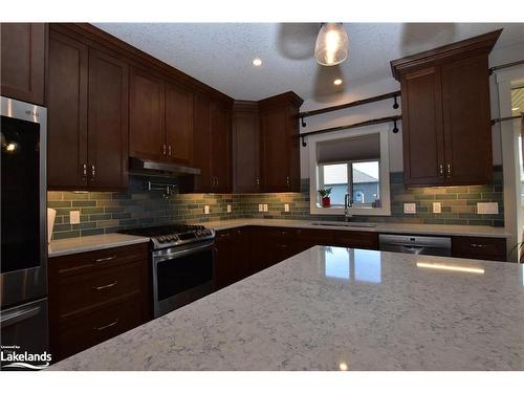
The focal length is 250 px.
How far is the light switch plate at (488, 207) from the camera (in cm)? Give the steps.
Endpoints: (476, 208), (498, 208)
Physical span ≈ 21.5 cm
Apparent span = 498 - 476 = 22 px
Distance from the camera = focal length × physical span / apparent span = 250 × 21.5 / 22 = 244.3 cm
